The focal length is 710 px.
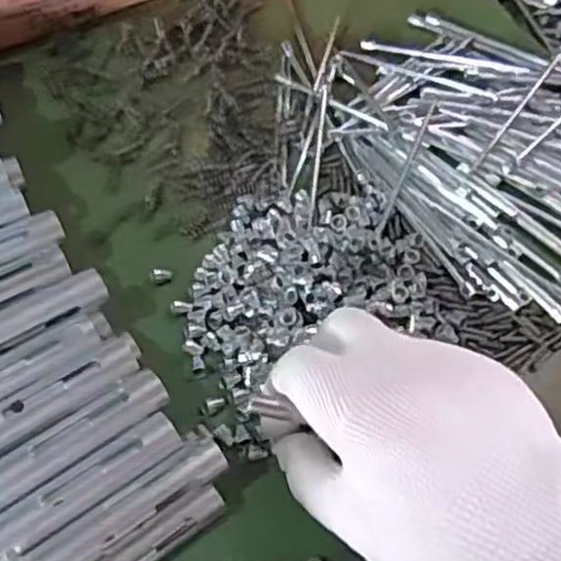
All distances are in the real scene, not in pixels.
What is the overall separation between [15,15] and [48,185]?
96mm

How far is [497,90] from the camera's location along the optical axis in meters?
0.390

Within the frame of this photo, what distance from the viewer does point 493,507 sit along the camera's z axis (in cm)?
21.2

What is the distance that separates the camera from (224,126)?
377 millimetres

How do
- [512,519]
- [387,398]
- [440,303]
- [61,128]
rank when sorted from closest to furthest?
[512,519] → [387,398] → [440,303] → [61,128]

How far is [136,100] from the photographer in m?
0.380

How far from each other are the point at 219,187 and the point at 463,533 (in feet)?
0.693

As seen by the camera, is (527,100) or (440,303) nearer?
(440,303)

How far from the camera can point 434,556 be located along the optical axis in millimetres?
218

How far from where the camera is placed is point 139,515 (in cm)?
25.8

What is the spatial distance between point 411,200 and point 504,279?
0.059m

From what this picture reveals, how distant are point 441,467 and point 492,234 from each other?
0.559 ft

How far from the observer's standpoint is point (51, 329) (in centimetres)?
29.2

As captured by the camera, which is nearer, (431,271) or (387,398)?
(387,398)

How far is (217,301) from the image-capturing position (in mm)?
329

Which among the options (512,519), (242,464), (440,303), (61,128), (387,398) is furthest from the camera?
(61,128)

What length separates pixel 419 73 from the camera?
0.398 m

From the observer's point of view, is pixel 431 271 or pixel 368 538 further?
pixel 431 271

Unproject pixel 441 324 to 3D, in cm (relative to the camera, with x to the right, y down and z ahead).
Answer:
(7.4, 2.2, 33.1)

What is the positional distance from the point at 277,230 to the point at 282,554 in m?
0.154

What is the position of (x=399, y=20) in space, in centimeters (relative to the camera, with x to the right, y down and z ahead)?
(6.7, -14.6, 42.7)

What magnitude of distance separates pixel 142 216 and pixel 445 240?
0.149 meters

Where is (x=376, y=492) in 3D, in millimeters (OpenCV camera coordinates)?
(32, 71, 231)
